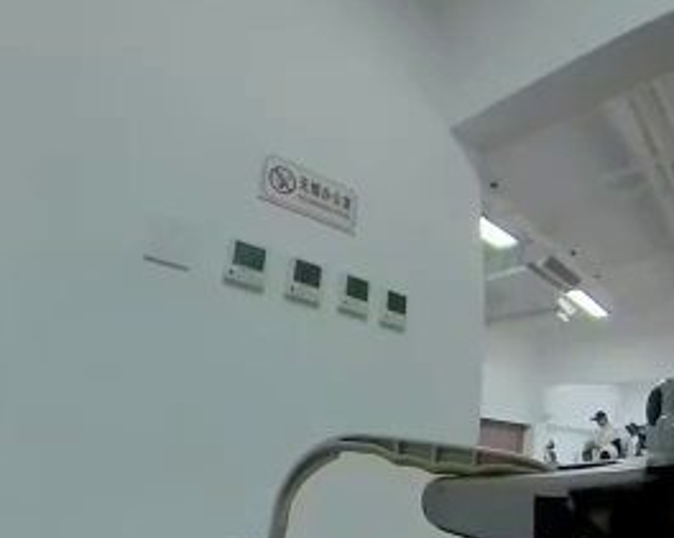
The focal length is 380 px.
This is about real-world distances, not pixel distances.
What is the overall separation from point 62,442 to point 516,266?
4.277 m

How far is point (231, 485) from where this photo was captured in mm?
603

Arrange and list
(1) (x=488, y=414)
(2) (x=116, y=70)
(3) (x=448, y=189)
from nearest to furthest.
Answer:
(2) (x=116, y=70) → (3) (x=448, y=189) → (1) (x=488, y=414)

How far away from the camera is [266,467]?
0.655m

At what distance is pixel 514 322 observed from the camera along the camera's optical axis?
5309 mm

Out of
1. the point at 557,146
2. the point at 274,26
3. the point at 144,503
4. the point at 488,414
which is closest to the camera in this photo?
the point at 144,503

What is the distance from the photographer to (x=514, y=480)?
135mm

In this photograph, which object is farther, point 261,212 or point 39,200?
point 261,212

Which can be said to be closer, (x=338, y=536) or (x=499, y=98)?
(x=338, y=536)

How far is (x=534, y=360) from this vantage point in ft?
17.667

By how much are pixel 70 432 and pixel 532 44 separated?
1611 mm

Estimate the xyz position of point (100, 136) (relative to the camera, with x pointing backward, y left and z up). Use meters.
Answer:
(-0.637, 0.421, 0.269)

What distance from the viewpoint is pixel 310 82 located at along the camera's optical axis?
3.312 ft

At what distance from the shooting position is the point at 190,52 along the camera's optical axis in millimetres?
814

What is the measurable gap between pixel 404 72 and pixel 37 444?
144.3cm

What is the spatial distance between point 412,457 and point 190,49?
946 mm

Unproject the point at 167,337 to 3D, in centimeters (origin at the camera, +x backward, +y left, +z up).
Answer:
(-61.2, 29.0, -11.2)

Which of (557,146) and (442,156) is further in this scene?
(557,146)

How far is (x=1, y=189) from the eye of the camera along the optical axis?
1.651 ft

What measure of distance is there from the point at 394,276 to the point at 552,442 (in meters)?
5.951

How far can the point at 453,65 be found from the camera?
1478 mm

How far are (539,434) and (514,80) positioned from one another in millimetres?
5544

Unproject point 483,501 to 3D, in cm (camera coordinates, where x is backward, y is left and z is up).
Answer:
(-14.0, -6.5, -9.1)
